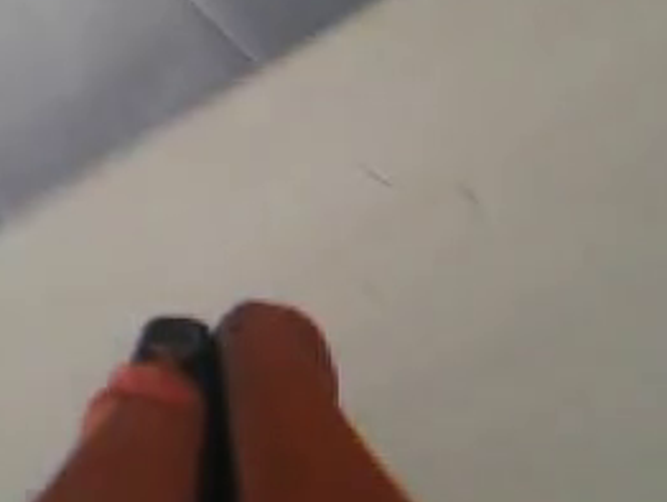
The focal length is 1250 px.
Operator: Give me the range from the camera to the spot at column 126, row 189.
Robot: about 28.1 in
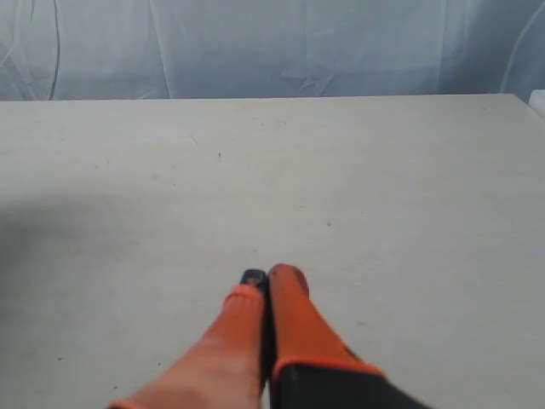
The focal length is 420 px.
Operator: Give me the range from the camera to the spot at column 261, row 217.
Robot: about 16.8 in
